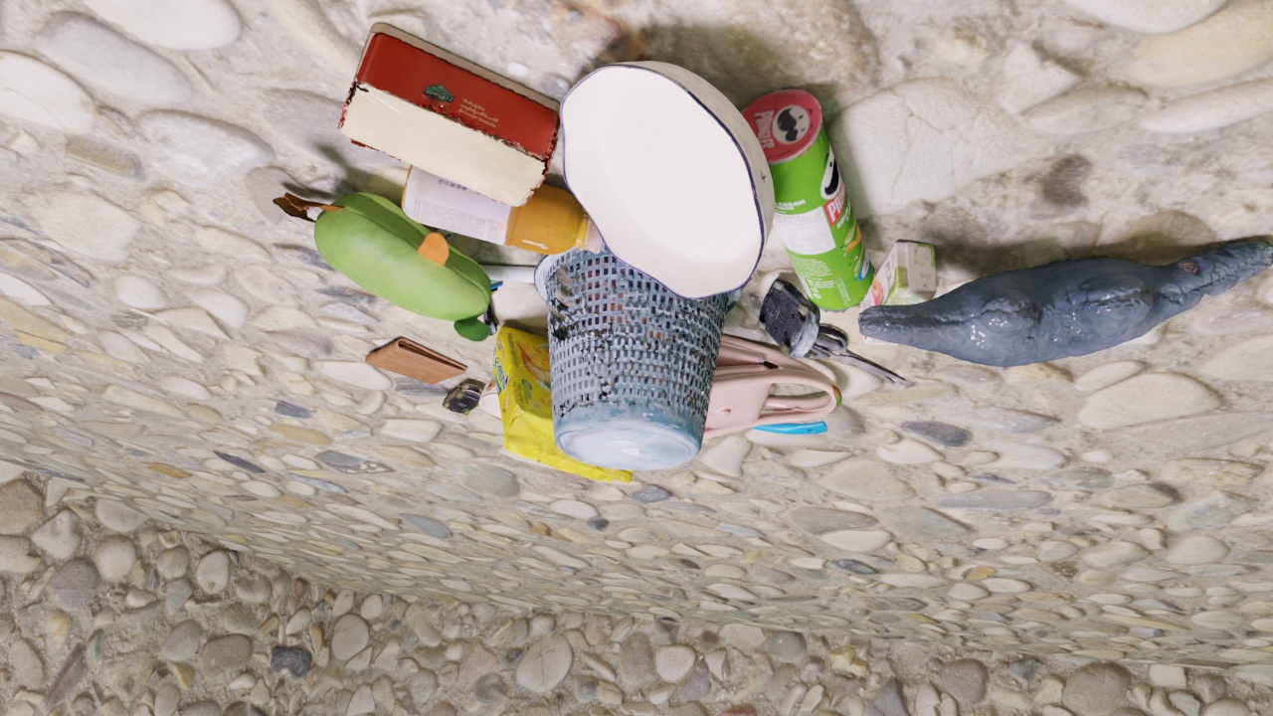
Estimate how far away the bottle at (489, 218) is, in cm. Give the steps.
Opposite edges: (401, 200), (594, 225)
Real size ≈ 18.3 cm
Size in pixels = √((594 − 401)² + (225 − 200)²) = 195 px
Focal length ≈ 910 px
Distance from the camera = focal length × real size / size in pixels = 910 × 18.3 / 195 = 85.4 cm
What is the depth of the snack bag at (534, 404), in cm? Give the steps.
Opposite edges: (505, 326), (605, 482)
Real size ≈ 22.4 cm
Size in pixels = √((605 − 505)² + (482 − 326)²) = 185 px
Distance from the camera = focal length × real size / size in pixels = 910 × 22.4 / 185 = 110.2 cm
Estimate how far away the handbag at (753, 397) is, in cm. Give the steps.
Opposite edges: (709, 395), (841, 395)
Real size ≈ 16.7 cm
Size in pixels = 841 − 709 = 132 px
Distance from the camera = focal length × real size / size in pixels = 910 × 16.7 / 132 = 115.1 cm
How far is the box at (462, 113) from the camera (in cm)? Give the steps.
Opposite edges: (355, 75), (552, 155)
Real size ≈ 17.7 cm
Size in pixels = √((552 − 355)² + (155 − 75)²) = 213 px
Distance from the camera = focal length × real size / size in pixels = 910 × 17.7 / 213 = 75.6 cm
